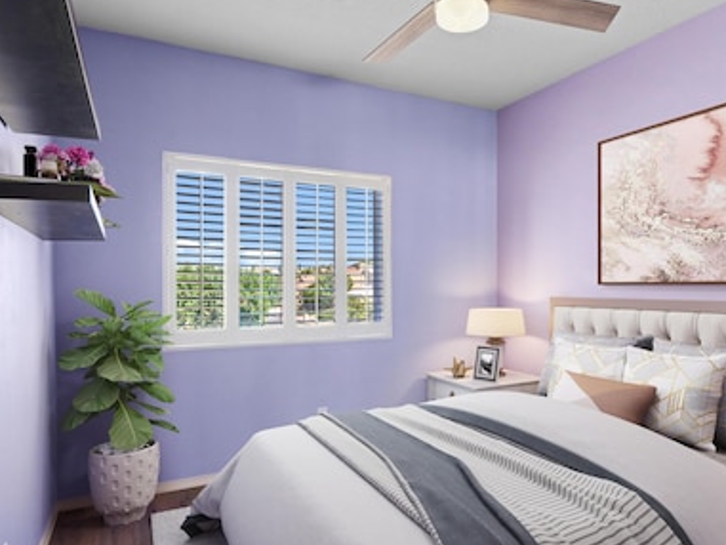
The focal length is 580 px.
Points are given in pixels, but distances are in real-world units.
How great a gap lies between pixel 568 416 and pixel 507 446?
1.25 ft

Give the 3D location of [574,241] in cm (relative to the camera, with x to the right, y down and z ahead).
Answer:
(150, -22, 394)

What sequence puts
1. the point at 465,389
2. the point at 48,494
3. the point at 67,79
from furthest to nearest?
the point at 465,389, the point at 48,494, the point at 67,79

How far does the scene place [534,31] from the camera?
331 cm

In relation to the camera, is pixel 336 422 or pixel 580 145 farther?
pixel 580 145

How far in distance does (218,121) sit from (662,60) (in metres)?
2.78

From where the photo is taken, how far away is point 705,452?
2319 millimetres

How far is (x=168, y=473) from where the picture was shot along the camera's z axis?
3828 mm

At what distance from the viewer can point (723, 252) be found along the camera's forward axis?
2.81m

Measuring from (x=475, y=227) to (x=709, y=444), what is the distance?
2.72 m

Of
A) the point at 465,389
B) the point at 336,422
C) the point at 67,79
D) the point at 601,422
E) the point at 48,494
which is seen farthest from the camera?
the point at 465,389

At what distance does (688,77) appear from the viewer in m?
3.04

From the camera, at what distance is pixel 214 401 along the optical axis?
3.93 m

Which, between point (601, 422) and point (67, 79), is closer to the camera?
point (67, 79)

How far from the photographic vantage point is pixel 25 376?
2659 mm

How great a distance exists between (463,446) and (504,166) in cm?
304

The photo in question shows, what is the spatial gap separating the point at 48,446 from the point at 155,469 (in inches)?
21.3

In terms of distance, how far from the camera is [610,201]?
141 inches

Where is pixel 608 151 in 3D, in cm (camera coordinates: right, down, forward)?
(160, -79, 359)

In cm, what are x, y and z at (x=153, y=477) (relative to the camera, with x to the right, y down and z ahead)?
(-112, 113, 338)

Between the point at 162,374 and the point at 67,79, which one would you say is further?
the point at 162,374

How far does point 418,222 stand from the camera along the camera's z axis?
455 centimetres

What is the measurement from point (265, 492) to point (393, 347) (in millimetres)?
2290
